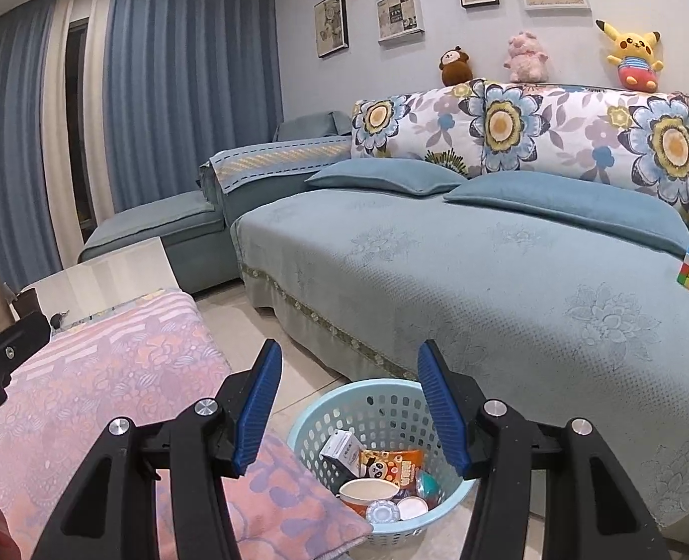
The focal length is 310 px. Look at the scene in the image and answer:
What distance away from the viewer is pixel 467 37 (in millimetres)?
979

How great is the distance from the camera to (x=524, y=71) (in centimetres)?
79.5

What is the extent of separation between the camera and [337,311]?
2.333ft

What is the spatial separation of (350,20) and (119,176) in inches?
76.14

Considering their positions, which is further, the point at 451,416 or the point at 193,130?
the point at 193,130

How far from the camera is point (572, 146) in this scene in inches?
24.37

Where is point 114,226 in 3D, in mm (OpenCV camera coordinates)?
(-1171, -262, 1243)

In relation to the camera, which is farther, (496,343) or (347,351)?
(347,351)

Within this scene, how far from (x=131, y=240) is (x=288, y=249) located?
2.652 ft

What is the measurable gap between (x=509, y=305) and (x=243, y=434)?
0.402 metres

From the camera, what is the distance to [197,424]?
6.9 centimetres

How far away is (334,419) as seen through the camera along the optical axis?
485mm

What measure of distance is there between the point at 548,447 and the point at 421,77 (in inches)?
64.00

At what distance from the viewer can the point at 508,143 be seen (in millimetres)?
796

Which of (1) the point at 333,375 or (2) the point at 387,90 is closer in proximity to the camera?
(1) the point at 333,375

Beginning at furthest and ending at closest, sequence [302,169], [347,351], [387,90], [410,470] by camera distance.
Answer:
[387,90] → [302,169] → [347,351] → [410,470]

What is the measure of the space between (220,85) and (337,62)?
1000 millimetres

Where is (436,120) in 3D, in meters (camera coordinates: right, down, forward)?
(0.328, -0.574, 0.975)

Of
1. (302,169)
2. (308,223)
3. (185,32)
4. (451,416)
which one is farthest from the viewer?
(185,32)

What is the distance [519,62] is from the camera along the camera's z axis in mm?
794

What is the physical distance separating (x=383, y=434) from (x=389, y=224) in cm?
45.5

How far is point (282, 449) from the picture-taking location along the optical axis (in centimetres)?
24.7

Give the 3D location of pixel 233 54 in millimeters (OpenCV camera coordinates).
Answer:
(-937, -1848, 1937)
